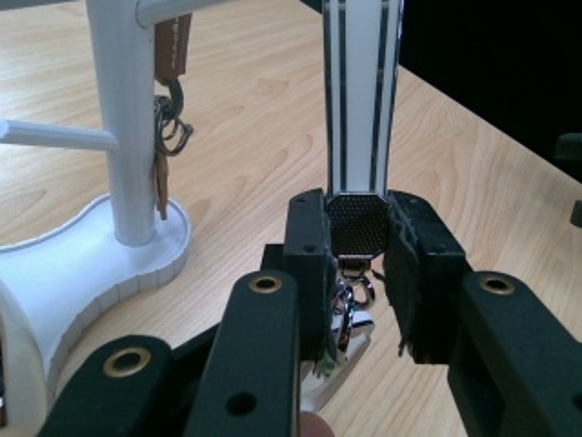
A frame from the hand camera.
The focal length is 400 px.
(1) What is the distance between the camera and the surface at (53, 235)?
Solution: 20 centimeters
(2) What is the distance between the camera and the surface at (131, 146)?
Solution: 16 centimeters
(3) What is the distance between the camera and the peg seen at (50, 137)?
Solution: 13 centimeters
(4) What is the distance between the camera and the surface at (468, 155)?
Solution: 39 centimeters
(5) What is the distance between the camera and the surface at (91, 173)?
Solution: 25 centimeters
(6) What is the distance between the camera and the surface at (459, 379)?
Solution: 7 centimeters
